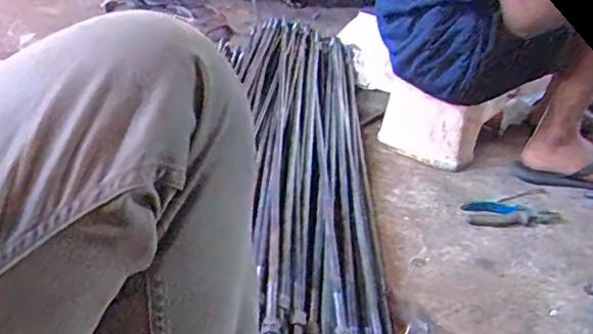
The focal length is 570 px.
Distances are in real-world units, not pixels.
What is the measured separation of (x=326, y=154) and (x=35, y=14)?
140.9 centimetres

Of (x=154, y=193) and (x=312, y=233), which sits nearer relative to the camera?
(x=154, y=193)

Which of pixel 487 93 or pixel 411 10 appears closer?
pixel 411 10

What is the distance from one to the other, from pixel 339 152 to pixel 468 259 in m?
0.299

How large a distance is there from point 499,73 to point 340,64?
467 millimetres

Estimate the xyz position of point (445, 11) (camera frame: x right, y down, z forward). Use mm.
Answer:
(257, -268, 984)

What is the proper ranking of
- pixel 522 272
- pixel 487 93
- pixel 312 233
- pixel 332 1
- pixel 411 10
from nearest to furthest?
pixel 312 233 → pixel 522 272 → pixel 411 10 → pixel 487 93 → pixel 332 1

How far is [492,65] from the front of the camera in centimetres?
109.0

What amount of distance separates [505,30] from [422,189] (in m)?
0.322

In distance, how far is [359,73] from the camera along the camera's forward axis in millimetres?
1502

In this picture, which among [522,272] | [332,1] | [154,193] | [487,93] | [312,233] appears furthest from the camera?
[332,1]

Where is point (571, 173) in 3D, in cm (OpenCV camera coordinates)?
(55.3, 1.3, 114.5)

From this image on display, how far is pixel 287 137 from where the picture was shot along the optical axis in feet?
3.462

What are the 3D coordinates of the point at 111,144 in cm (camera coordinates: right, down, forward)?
(-9.4, -1.1, 28.9)

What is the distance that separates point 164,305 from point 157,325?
1.3cm

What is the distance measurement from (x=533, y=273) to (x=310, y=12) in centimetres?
142.4

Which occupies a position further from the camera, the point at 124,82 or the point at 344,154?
the point at 344,154

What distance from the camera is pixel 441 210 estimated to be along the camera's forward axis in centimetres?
103.2

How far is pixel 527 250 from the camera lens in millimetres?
963

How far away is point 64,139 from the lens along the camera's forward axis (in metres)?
0.288

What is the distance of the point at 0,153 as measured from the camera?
0.923 feet

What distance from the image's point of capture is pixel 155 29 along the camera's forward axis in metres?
0.331

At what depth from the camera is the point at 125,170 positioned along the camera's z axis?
0.286 m
